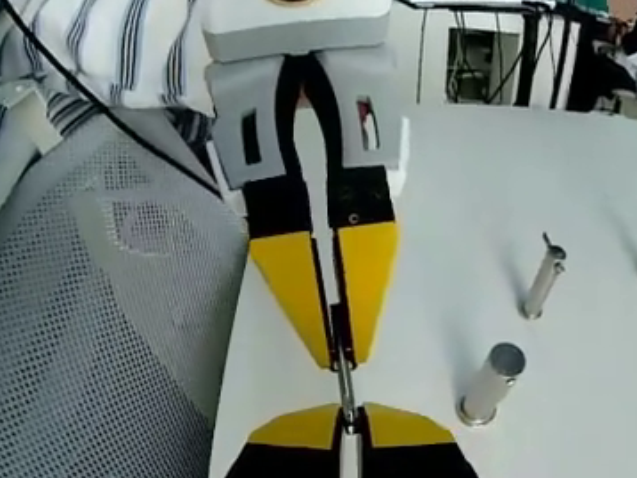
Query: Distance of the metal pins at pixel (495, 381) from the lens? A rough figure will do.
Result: 158 millimetres
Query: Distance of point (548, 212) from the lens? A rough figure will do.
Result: 328 millimetres
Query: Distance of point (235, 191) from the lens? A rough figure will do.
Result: 134 millimetres
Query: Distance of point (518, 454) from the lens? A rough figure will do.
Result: 172 millimetres
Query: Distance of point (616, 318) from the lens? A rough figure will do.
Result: 226 millimetres
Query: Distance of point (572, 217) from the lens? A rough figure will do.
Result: 319 millimetres
